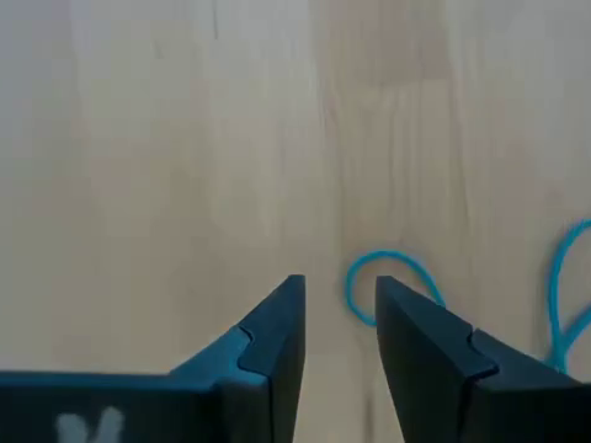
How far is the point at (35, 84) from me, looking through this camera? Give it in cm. around 16.6 centimeters
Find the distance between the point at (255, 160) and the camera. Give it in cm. around 15.5 centimeters
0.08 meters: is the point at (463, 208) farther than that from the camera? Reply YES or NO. YES
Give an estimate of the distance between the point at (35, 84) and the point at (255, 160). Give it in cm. around 10.1 centimeters
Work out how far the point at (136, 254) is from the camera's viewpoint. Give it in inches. around 6.3 inches
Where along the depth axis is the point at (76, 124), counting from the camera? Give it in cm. around 16.4 centimeters
